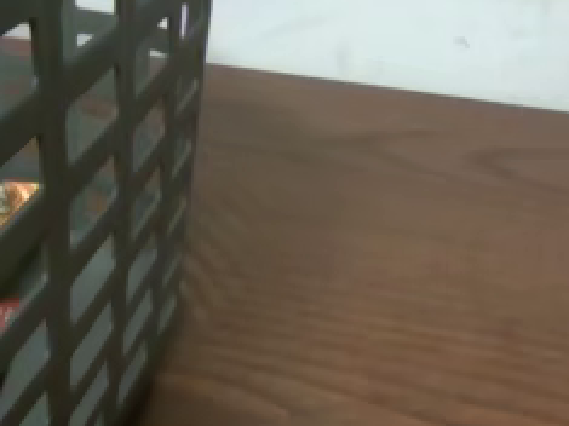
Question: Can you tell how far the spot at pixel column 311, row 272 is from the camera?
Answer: 40.6 cm

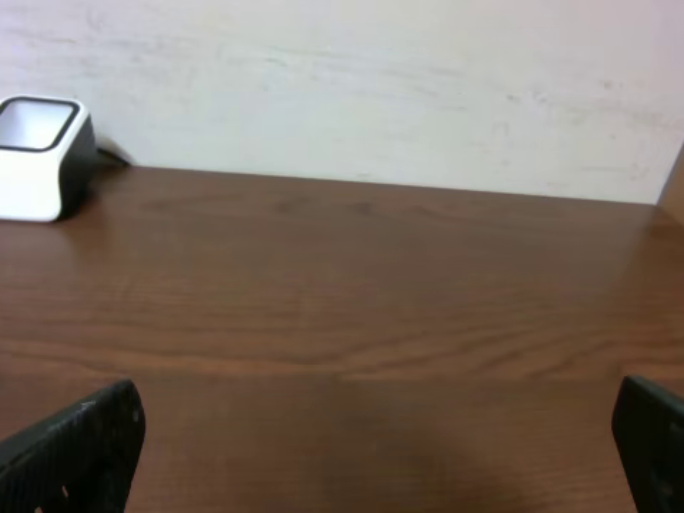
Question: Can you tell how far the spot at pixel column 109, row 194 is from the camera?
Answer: 52.0 cm

